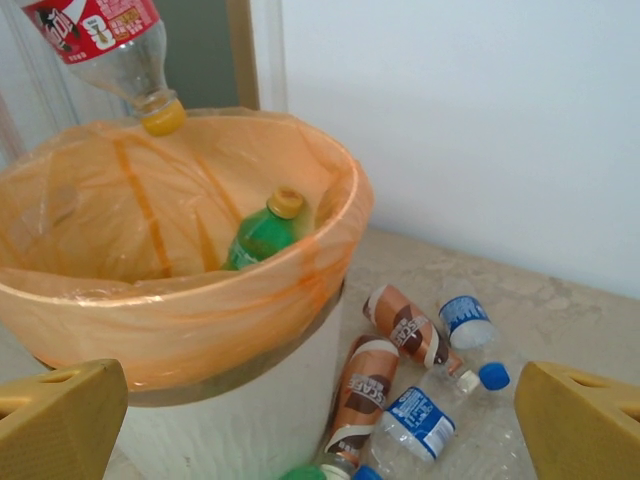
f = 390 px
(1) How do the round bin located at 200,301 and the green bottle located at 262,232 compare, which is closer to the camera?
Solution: round bin
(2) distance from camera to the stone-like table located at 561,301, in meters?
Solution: 0.589
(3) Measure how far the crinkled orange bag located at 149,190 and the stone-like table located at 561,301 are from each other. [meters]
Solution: 0.589
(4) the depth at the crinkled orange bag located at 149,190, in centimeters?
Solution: 40.2
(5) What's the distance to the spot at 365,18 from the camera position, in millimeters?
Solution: 588
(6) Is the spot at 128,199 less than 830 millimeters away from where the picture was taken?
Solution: yes
